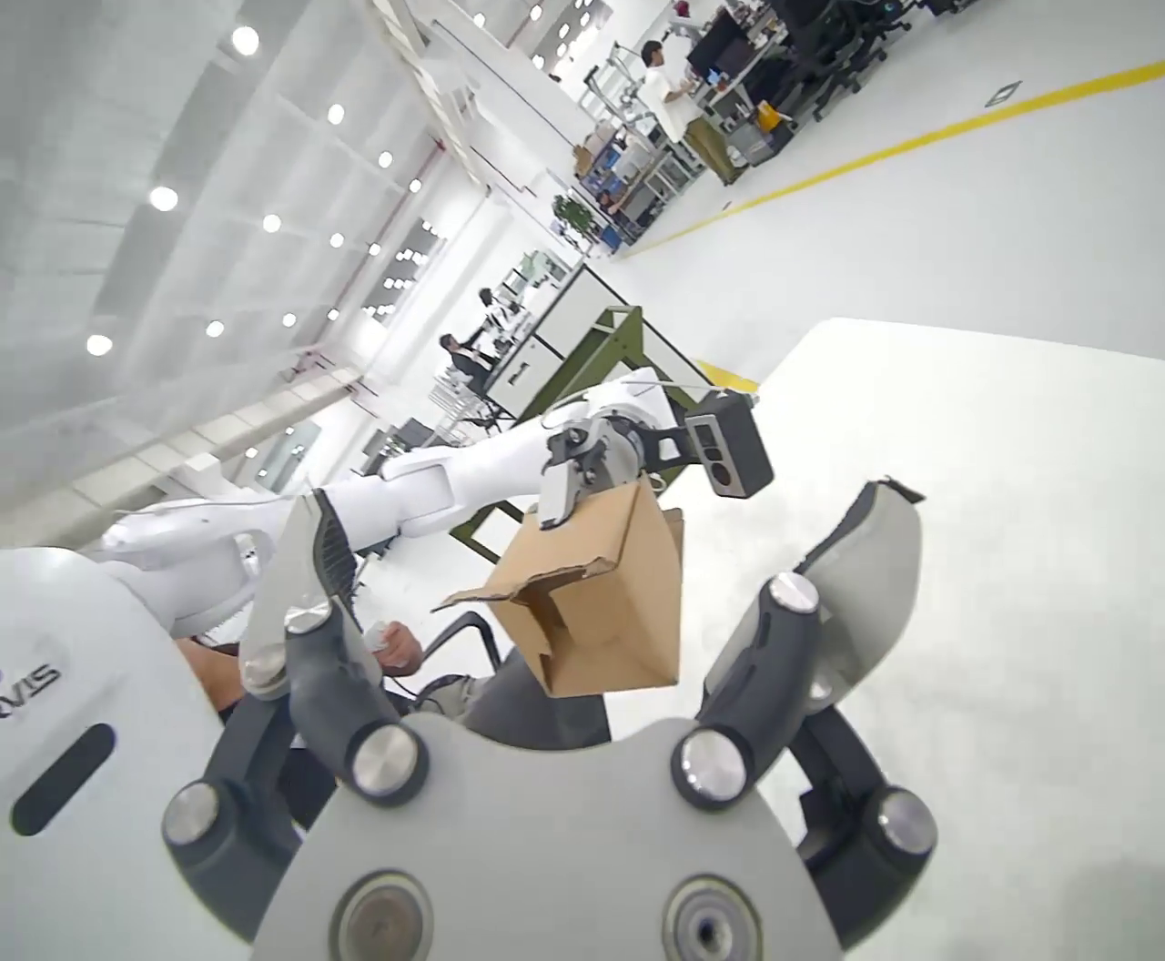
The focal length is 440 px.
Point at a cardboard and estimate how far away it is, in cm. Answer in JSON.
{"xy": [584, 595], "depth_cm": 21.3}
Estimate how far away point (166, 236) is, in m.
3.710
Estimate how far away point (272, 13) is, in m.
3.296
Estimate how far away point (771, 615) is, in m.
0.072
